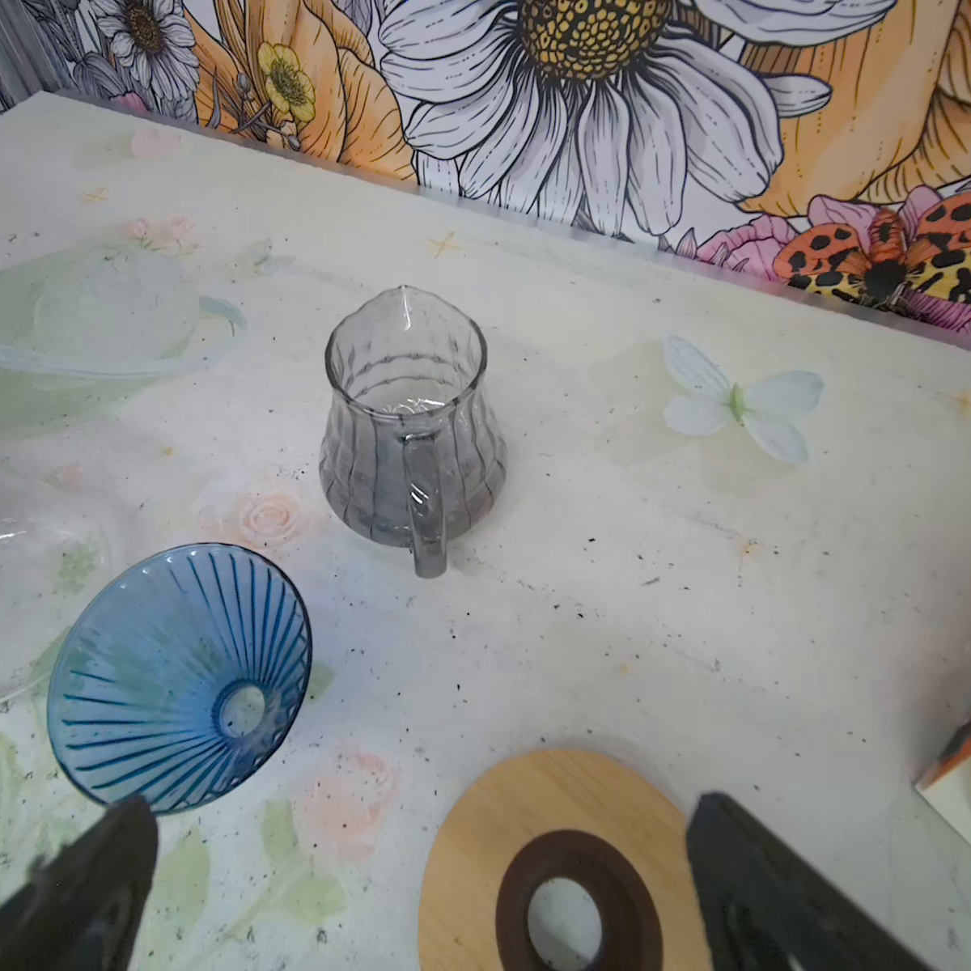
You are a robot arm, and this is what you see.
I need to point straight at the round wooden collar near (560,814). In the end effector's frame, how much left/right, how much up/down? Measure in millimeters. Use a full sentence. To center the round wooden collar near (560,814) on the tool axis, the gripper moves 58 millimeters right and 115 millimeters down.
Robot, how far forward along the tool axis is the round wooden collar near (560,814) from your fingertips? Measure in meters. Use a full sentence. Measured along the approach axis, the fingertips are short of the round wooden collar near (560,814) by 0.085 meters.
